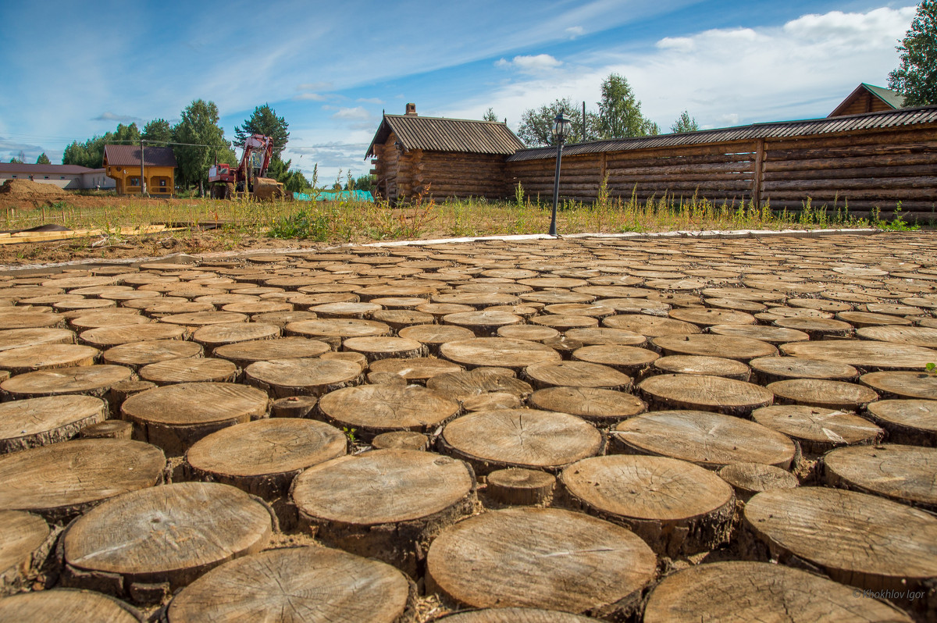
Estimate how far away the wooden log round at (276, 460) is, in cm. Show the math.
Edges: (186, 451), (347, 451)
Real size ~ 36.2 cm
Size in the image = 347 - 186 = 161 px
Focal length ~ 560 px
Distance = focal length * real size / size in the image = 560 * 36.2 / 161 = 125.9 cm
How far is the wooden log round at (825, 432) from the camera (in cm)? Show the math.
Edges: (751, 418), (883, 436)
Real size ~ 34.4 cm
Size in the image = sqrt((883 - 751)**2 + (436 - 418)**2) = 133 px
Distance = focal length * real size / size in the image = 560 * 34.4 / 133 = 144.8 cm
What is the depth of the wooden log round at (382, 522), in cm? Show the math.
Edges: (290, 495), (476, 495)
Real size ~ 35.6 cm
Size in the image = 476 - 290 = 186 px
Distance = focal length * real size / size in the image = 560 * 35.6 / 186 = 107.2 cm
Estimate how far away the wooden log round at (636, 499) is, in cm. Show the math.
Edges: (560, 476), (733, 519)
Real size ~ 34.4 cm
Size in the image = sqrt((733 - 560)**2 + (519 - 476)**2) = 178 px
Distance = focal length * real size / size in the image = 560 * 34.4 / 178 = 108.2 cm
